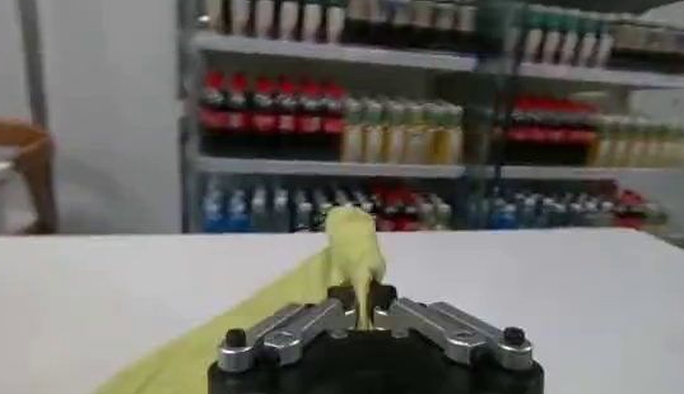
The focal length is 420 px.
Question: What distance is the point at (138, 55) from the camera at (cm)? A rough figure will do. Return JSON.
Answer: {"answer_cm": 164}

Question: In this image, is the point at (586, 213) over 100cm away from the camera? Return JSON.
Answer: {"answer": true}

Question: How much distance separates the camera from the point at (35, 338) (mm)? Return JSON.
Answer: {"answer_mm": 362}

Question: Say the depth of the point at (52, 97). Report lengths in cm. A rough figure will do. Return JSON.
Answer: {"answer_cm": 164}

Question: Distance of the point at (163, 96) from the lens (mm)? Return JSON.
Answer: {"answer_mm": 1702}

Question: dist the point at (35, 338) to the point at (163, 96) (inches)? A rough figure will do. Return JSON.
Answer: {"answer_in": 60}

